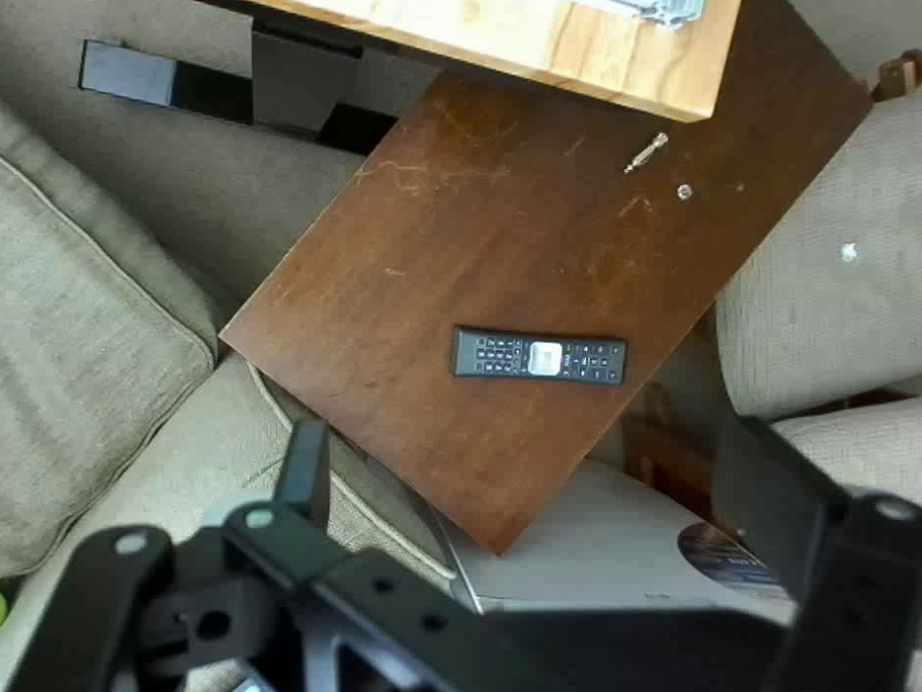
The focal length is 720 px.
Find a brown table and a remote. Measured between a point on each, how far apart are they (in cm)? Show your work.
Brown table: at (464, 257), depth ≈ 76.4 cm
Remote: at (539, 357), depth ≈ 78.4 cm
Offset in the image plane ≈ 13.4 cm
Depth offset = 78.4 − 76.4 = 2.0 cm
Total distance = √(offset in the image plane² + depth offset²) = √(13.4² + 2.0²) = 13.5 cm
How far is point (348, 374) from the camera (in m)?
0.761
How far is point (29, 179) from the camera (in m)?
0.786
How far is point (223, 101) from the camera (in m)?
1.143
